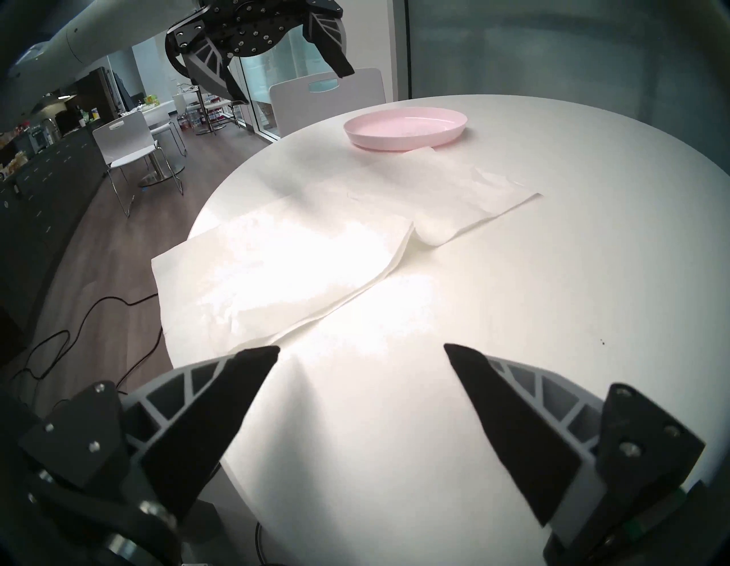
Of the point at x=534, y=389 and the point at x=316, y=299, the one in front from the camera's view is the point at x=534, y=389.
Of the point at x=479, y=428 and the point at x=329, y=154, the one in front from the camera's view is the point at x=479, y=428.
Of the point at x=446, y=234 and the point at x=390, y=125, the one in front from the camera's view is the point at x=446, y=234.
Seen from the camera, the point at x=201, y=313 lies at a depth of 173 mm.
